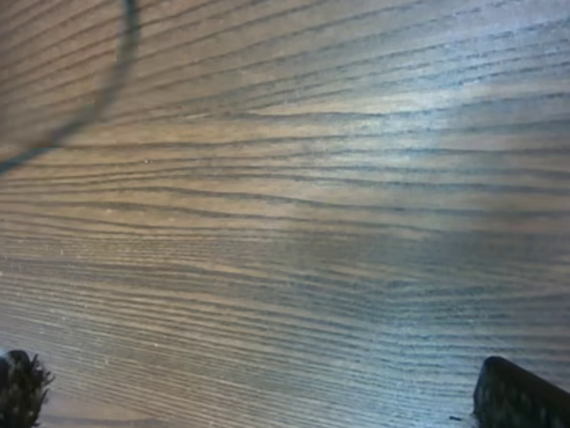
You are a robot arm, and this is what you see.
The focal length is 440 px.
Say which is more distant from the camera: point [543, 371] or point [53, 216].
point [53, 216]
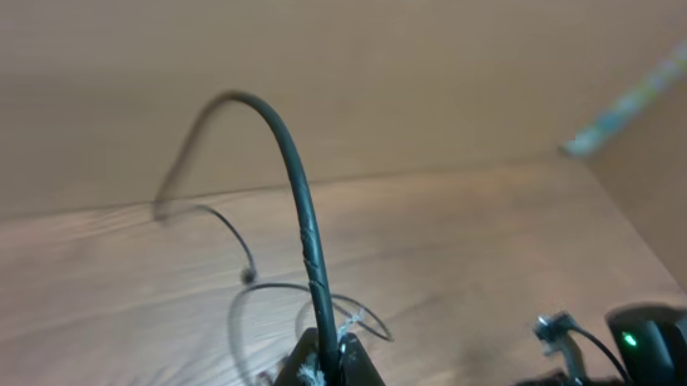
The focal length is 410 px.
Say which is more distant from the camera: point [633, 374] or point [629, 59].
point [629, 59]
